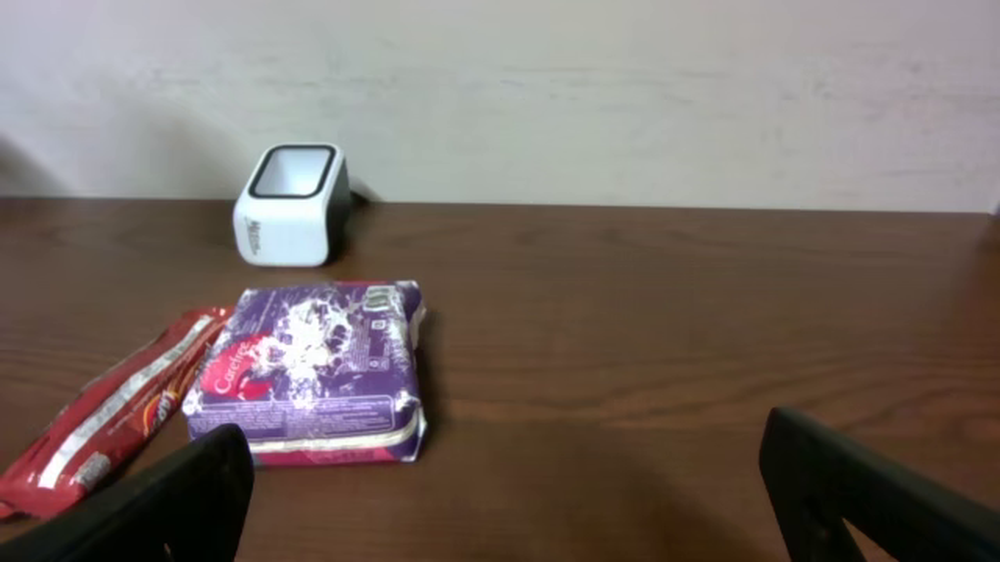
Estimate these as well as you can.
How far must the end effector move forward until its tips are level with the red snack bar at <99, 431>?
147mm
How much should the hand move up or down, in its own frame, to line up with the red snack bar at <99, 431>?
124mm down
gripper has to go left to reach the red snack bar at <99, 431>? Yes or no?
yes
